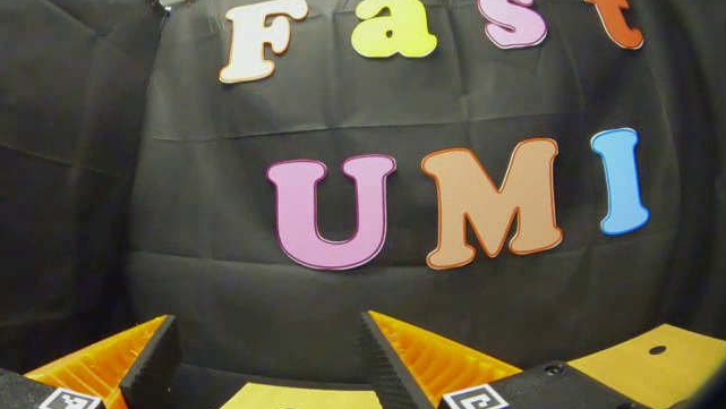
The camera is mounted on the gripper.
> Give me the range from the camera to pixel column 344, row 78. Give it in meters.
0.877 meters
> Does pixel column 47, row 90 fall at a range of less than 0.4 meters from the camera? Write 1 for yes and 0 for no.
0
> How far off is pixel column 162, row 333 from pixel column 230, row 252, in meters?
0.751 meters
> So how far away from us is pixel column 174, row 407 in this picture, in meters?
0.777 meters
> What's the z-distance of pixel column 230, row 252 from the camera, in meters?
0.840 meters
> What's the distance to pixel column 162, row 333 from the camera position, in meters?
0.131 meters
> Which one is more distant from the lens: pixel column 289, row 368 or pixel column 259, row 37?
pixel column 259, row 37
> Can you measure pixel column 47, row 90 to pixel column 289, row 368, in meters?
0.911 meters
